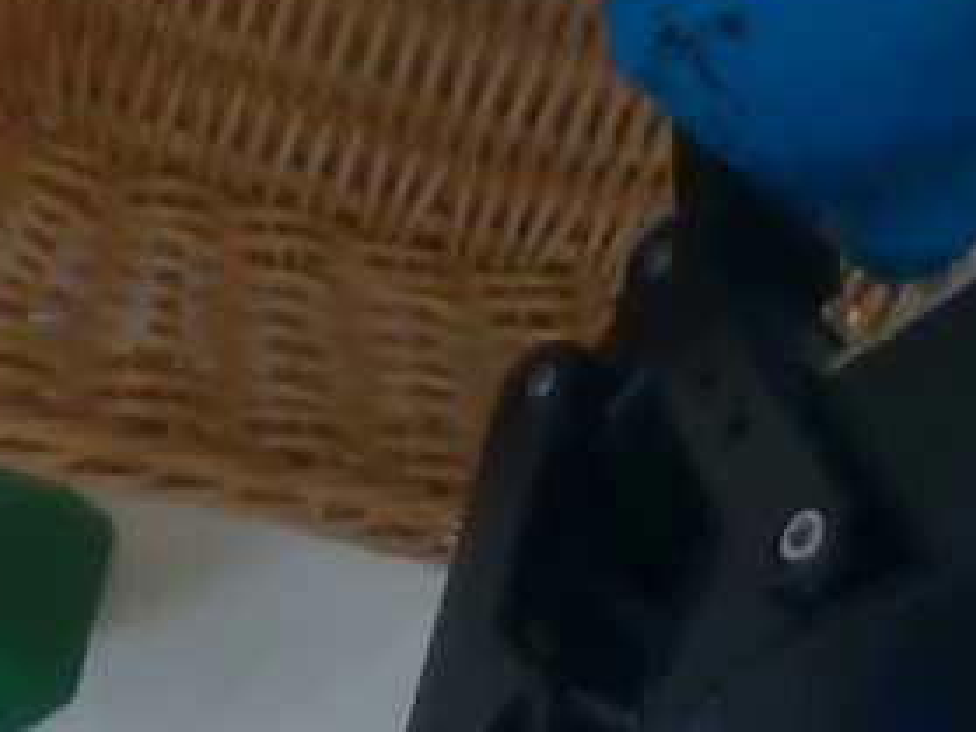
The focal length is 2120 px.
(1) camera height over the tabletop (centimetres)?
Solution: 33.3
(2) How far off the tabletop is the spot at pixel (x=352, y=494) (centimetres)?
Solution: 6.4
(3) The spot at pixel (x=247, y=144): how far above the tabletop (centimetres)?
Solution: 1.7
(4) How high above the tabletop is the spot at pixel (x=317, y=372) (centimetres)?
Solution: 4.4
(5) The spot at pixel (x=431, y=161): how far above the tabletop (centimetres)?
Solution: 1.7
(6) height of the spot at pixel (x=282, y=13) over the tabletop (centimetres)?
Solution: 1.9
